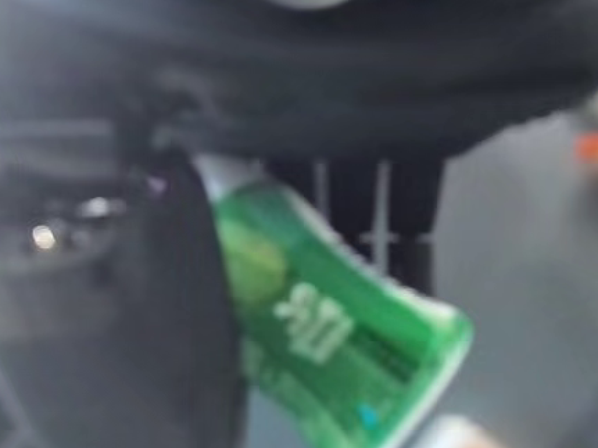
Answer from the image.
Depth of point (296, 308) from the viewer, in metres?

around 0.081 metres

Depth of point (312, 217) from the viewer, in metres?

around 0.095 metres

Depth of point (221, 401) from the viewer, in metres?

around 0.066 metres

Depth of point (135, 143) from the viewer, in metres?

around 0.056 metres

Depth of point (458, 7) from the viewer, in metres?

around 0.044 metres

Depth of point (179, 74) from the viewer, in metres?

around 0.051 metres

